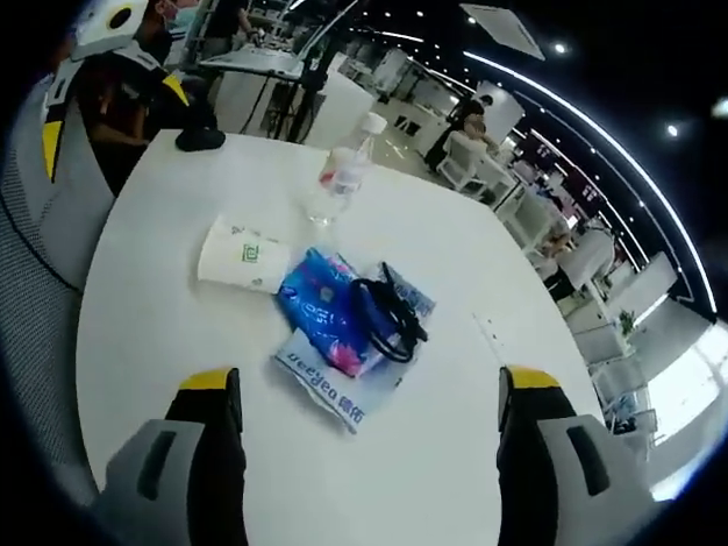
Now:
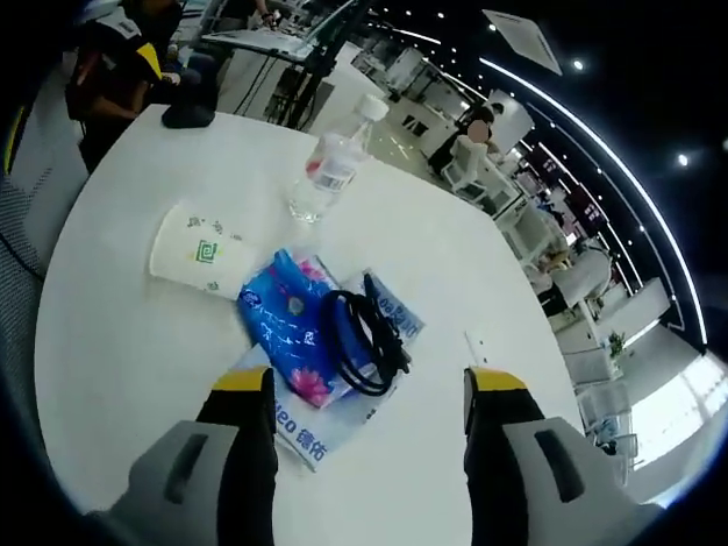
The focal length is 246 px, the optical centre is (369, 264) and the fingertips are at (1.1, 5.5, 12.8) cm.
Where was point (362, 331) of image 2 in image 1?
[386, 309]
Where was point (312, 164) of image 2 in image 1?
[325, 176]
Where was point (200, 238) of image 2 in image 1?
[243, 242]
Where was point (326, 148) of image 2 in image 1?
[337, 161]
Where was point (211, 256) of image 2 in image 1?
[255, 257]
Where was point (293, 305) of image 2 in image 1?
[325, 294]
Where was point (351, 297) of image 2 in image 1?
[371, 284]
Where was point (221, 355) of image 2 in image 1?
[267, 341]
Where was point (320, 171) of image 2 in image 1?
[334, 181]
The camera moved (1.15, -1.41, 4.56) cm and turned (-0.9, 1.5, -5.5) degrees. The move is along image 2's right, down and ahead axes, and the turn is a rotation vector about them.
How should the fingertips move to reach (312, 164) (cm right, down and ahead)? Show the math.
Match in image 1: (325, 176)
Lens distortion: too large to triangulate
Depth by eye: about 25.6 cm
Right of the camera: about -6.4 cm
Down from the camera: about -11.2 cm
Offset = (right, down, depth) - fingertips = (-6.4, -11.2, 25.6) - (1.1, 5.5, 12.8) = (-7.5, -16.7, 12.8) cm
Between the fingers? no
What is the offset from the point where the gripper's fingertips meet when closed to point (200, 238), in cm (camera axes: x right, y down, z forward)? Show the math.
Match in image 1: (243, 242)
Lens distortion: too large to triangulate
Depth by eye: about 15.5 cm
Right of the camera: about -12.9 cm
Down from the camera: about -2.0 cm
Offset = (right, down, depth) - fingertips = (-12.9, -2.0, 15.5) - (1.1, 5.5, 12.8) = (-14.0, -7.5, 2.7) cm
Between the fingers? no
